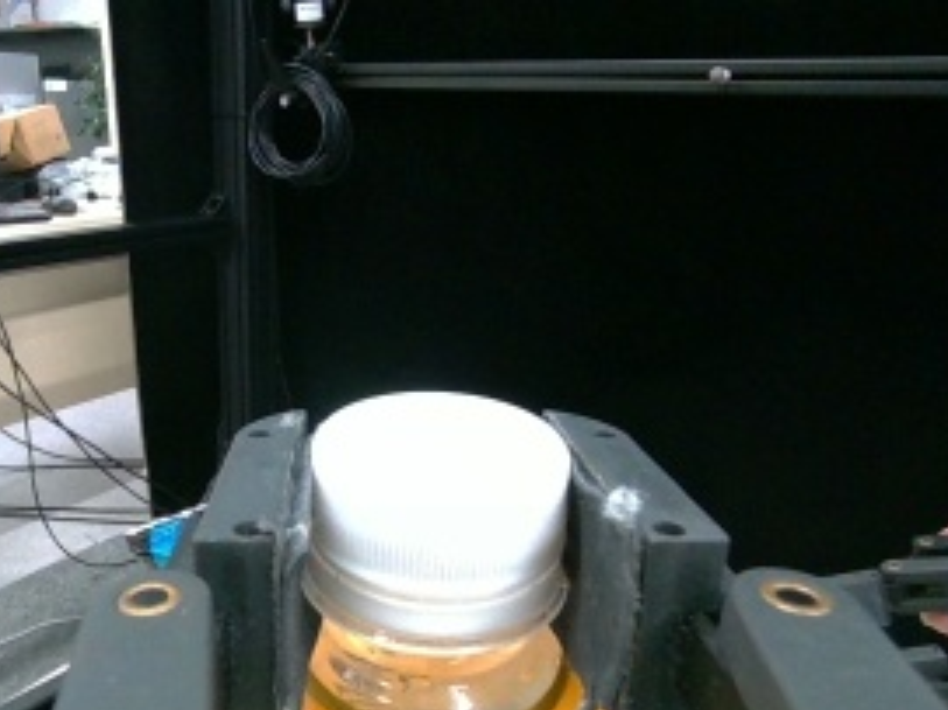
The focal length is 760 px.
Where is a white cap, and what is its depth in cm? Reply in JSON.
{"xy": [439, 463], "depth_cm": 8.2}
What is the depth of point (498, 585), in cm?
7.5
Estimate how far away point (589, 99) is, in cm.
99.1
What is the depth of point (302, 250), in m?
1.342
